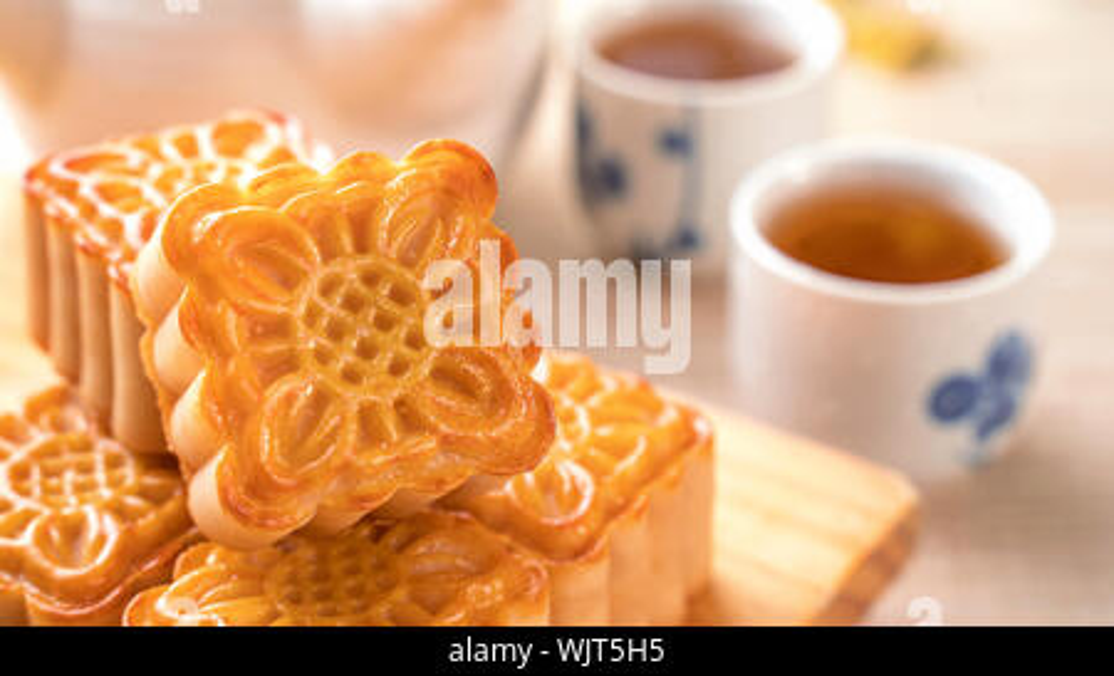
[request] What is the distance between the small white teacup at (887,333) and the teacup rim at (897,157), measured point to point? Roughly is fine.
[reply] 6 cm
[request] How much jaw opening does the golden brown mooncake at (332,345) require? Roughly is fine.
[reply] 6 cm
[request] Quick check: the small white teacup at (887,333) wider than 4 cm? True or false?
[reply] true
[request] Depth-wise, which is further back, the teacup rim at (897,157) or the golden brown mooncake at (332,345)?
[reply] the teacup rim
